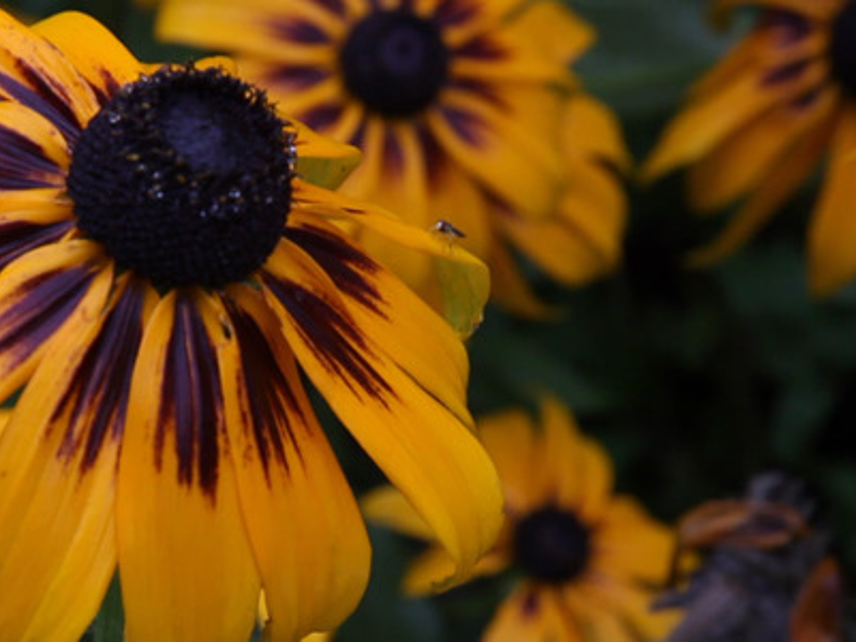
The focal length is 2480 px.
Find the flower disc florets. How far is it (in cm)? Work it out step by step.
Position in the image: (185, 178)
Opposite edges: (69, 174), (292, 178)
Size in pixels = √((292 − 69)² + (178 − 174)²) = 223 px
Actual size ≈ 2.1 cm
Depth = focal length × actual size / size in pixels = 2480 × 2.1 / 223 = 23.4 cm
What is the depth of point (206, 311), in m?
0.232
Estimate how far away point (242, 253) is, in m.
0.232
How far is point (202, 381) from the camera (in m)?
0.228
